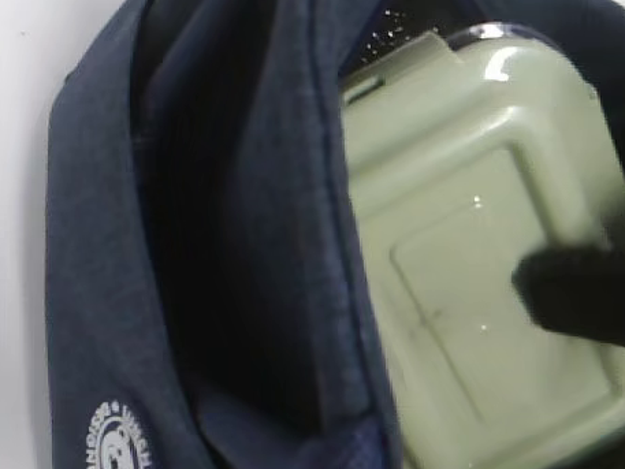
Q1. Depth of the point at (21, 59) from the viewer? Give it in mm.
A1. 220mm

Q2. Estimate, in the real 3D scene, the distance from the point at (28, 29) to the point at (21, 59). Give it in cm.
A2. 1.1cm

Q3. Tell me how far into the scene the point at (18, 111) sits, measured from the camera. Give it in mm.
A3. 218mm

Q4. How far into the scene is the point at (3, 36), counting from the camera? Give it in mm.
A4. 220mm

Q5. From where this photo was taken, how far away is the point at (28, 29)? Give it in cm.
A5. 22.2cm

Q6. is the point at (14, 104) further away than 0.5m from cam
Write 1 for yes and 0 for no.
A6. 0

